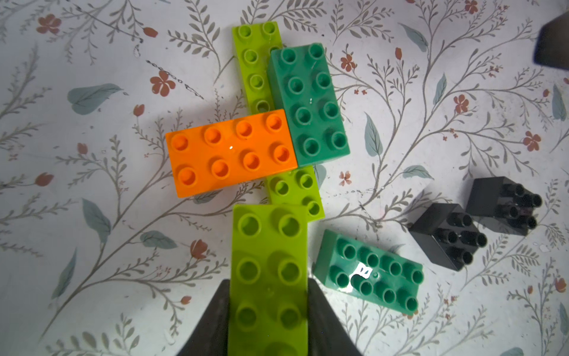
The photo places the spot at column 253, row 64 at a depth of 0.139 metres.
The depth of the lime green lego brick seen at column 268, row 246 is 0.078 metres.
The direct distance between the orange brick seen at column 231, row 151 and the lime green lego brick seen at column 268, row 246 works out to 0.054 metres.
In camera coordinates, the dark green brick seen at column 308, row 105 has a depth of 0.121 metres.
